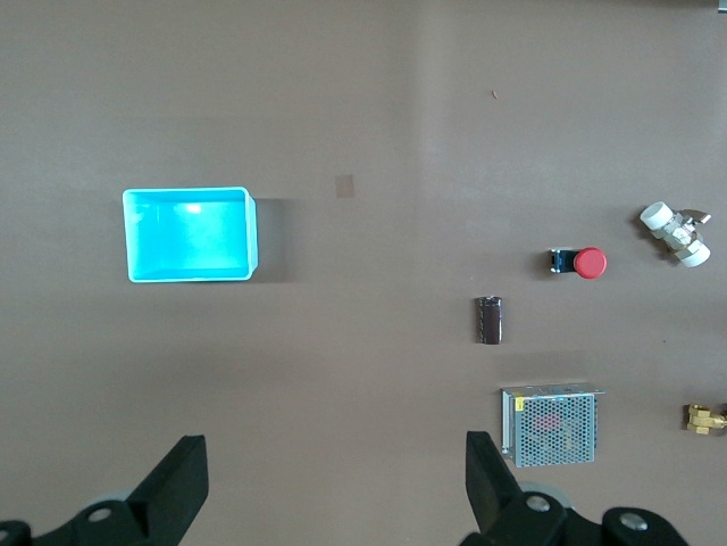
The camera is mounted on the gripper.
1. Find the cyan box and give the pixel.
(187, 233)
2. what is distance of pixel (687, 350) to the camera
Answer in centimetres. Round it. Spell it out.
sixty-three centimetres
